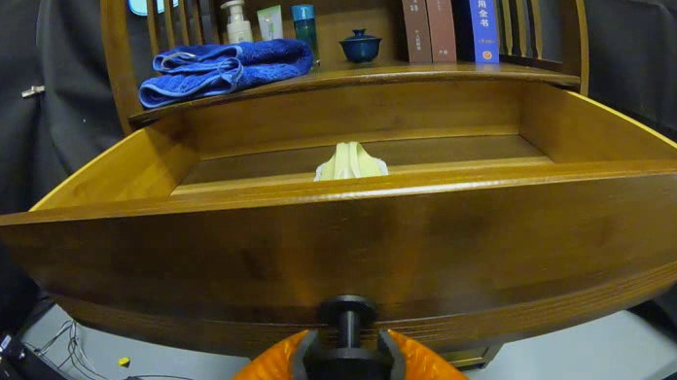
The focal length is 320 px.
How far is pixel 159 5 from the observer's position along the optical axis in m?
0.352

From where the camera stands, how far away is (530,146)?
1.197ft

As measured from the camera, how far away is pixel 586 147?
250 millimetres

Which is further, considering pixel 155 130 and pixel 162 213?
pixel 155 130

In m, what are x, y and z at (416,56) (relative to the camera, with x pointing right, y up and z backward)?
(0.115, 0.232, -0.432)

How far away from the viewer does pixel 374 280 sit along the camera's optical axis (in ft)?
0.420

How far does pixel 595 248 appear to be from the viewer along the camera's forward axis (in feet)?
0.381

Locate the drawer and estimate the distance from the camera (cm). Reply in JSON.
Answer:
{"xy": [364, 232], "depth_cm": 11.8}

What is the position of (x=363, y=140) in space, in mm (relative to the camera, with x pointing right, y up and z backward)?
(33, 78, -428)

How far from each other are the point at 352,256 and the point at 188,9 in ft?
1.807

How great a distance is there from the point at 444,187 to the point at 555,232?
6.1cm

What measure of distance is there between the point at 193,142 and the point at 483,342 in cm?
44.3

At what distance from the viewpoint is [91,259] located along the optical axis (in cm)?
13.6

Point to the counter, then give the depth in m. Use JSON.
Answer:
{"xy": [383, 75], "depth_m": 0.282}

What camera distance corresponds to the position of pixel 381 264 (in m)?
0.124

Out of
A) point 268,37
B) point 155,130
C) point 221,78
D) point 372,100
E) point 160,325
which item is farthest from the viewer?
point 268,37

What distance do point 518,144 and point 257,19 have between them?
550 millimetres

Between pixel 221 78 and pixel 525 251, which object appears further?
pixel 221 78

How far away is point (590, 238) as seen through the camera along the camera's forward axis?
11.4 centimetres
